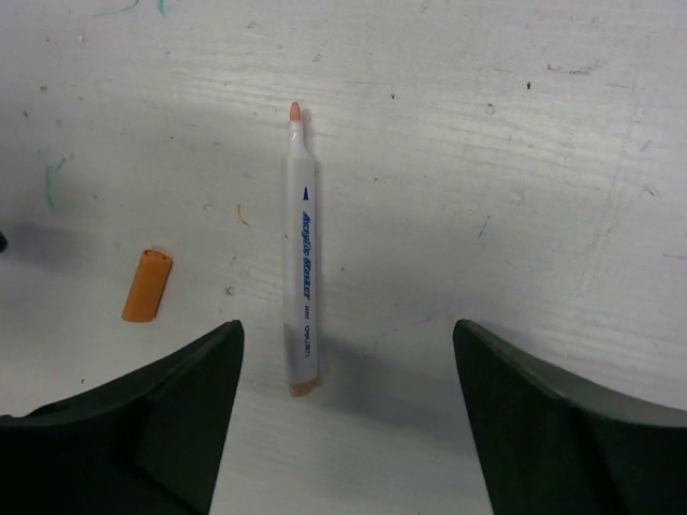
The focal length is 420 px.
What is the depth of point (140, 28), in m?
0.17
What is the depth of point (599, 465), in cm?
6.4
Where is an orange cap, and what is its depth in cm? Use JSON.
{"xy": [146, 285], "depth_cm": 17.7}
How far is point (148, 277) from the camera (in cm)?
17.6
